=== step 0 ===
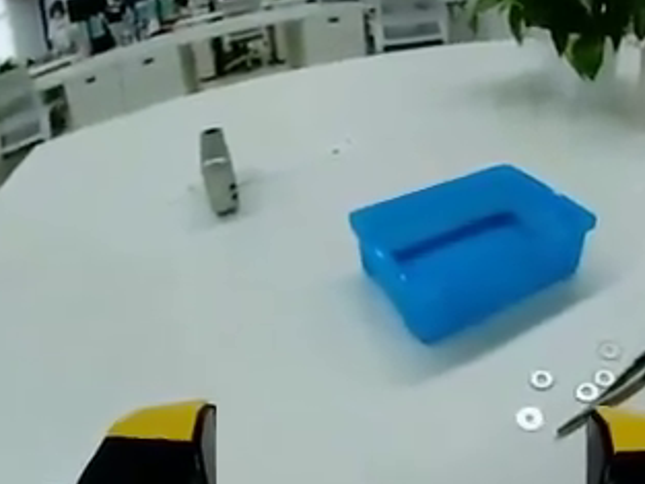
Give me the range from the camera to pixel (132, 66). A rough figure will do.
Pixel (132, 66) sits about 230 cm away.

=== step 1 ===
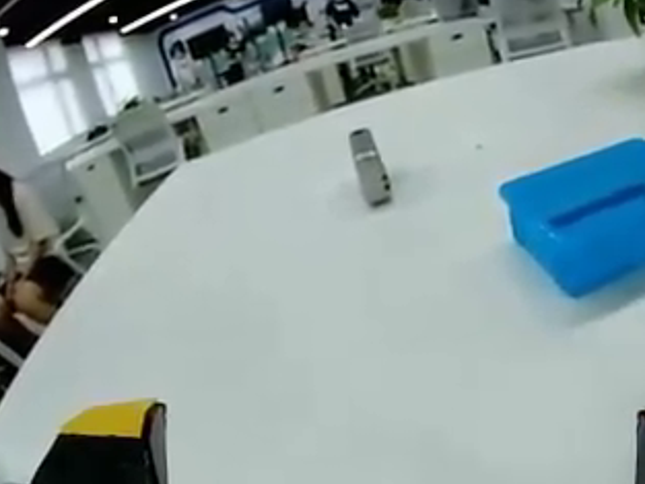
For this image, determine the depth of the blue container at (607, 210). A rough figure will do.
I'd estimate 34 cm.

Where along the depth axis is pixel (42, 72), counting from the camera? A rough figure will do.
452 cm, roughly.

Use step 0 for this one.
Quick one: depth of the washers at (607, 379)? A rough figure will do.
I'd say 23 cm.

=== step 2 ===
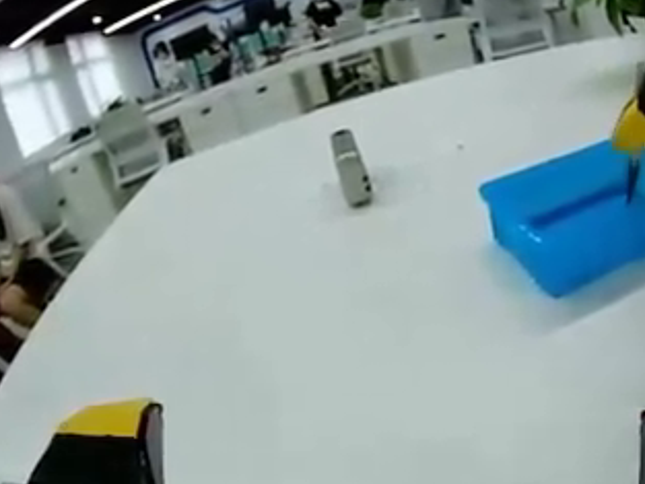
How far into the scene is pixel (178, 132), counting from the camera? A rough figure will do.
293 cm or so.

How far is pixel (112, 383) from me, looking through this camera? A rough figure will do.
It's 38 cm away.

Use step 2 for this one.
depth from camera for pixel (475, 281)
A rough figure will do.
Somewhere near 34 cm.

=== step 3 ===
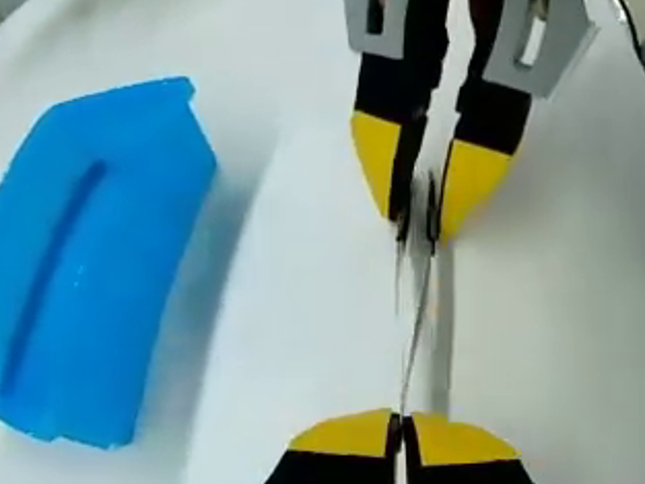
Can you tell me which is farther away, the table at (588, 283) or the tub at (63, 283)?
That's the tub.

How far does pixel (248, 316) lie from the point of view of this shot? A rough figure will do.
It's about 18 cm away.

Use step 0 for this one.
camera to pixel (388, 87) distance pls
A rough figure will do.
About 81 cm from the camera.

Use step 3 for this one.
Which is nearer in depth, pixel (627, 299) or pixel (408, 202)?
Pixel (627, 299), it seems.

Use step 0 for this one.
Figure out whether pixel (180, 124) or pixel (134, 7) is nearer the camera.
It looks like pixel (180, 124) is nearer.

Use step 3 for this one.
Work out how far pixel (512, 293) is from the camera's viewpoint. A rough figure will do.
15 cm or so.

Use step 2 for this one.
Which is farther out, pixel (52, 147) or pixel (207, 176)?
Pixel (52, 147), I'd say.

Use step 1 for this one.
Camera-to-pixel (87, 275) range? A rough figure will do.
Depth: 69 cm.

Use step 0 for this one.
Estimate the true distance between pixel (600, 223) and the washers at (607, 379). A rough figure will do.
That's roughly 19 cm.

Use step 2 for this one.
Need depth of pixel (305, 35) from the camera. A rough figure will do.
Around 480 cm.

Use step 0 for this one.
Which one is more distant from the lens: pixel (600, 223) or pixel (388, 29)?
Pixel (388, 29) is the farther one.

